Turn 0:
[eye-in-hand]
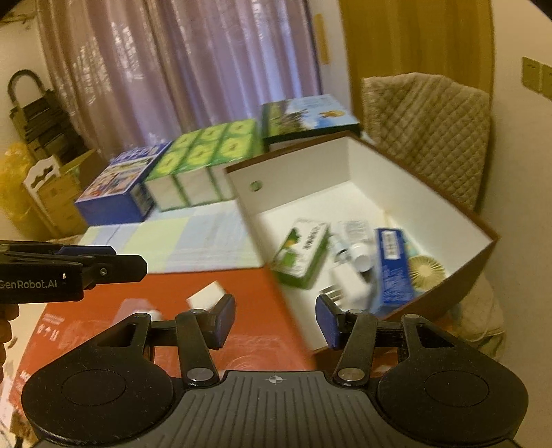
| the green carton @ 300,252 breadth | 2.7 inches. |
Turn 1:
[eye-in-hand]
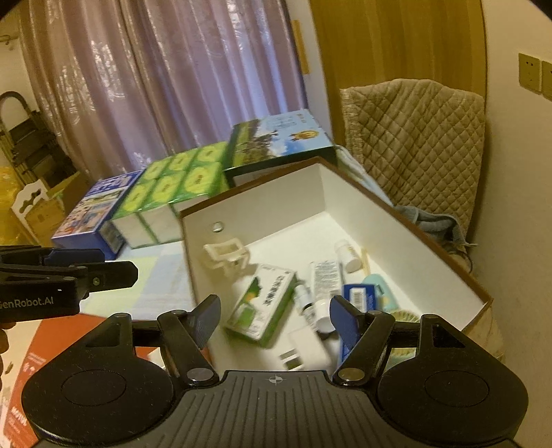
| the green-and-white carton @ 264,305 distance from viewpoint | 12.8 inches. |
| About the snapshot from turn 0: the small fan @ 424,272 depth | 11.5 inches. |
